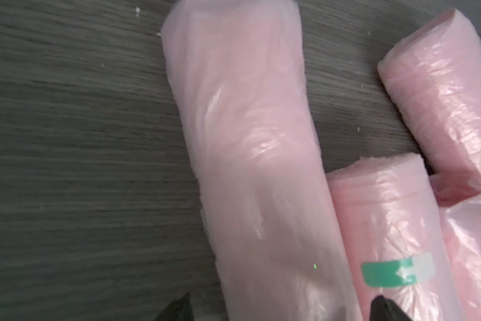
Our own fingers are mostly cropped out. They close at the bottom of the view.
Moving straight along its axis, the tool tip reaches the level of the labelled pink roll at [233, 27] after 0.036 meters.
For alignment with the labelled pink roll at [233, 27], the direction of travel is left.
